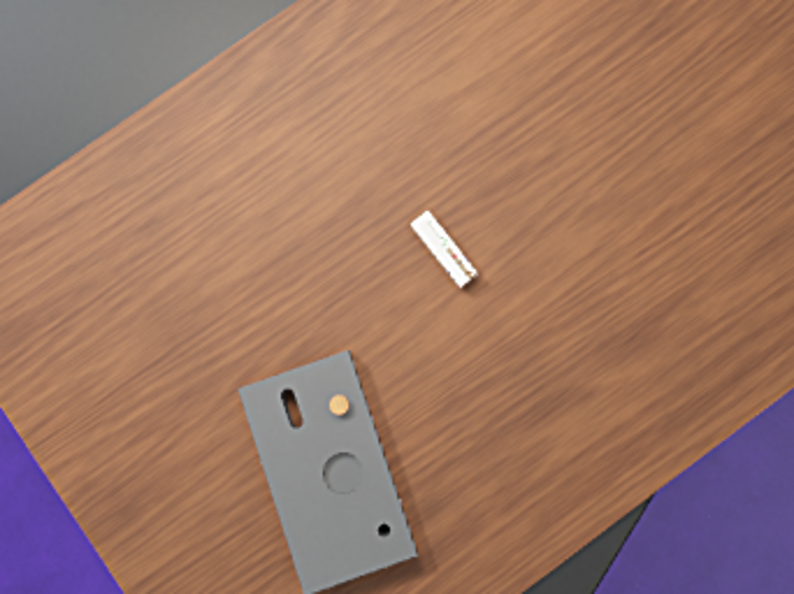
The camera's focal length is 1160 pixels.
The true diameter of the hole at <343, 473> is 3cm.
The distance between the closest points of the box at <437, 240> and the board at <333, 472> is 8cm.
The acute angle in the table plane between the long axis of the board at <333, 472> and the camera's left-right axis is 71 deg.
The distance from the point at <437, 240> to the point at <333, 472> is 17cm.
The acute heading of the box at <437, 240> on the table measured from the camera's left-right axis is 52 deg.
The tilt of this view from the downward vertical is 4 deg.
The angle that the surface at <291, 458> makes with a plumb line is 90 deg.
